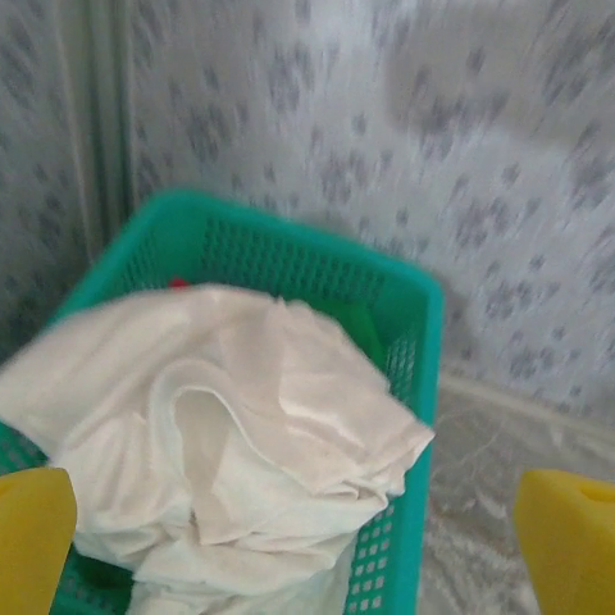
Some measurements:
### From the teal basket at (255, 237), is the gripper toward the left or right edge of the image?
Right.

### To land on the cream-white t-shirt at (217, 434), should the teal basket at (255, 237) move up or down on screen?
Down.

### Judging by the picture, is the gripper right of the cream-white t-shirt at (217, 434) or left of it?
Right.

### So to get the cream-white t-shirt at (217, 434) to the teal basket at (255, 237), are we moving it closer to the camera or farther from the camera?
Farther.

